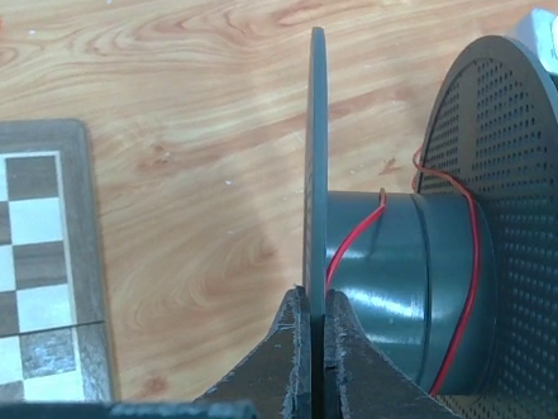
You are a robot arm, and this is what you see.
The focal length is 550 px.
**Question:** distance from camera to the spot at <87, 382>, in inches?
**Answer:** Approx. 14.0 inches.

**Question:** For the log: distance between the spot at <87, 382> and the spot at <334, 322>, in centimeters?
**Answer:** Approx. 29.0 centimeters.

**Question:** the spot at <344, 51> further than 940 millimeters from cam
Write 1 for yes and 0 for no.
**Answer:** 0

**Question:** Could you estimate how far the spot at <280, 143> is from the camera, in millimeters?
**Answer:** Approx. 459 millimeters.

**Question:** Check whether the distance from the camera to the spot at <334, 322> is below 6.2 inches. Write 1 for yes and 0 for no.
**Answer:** 1

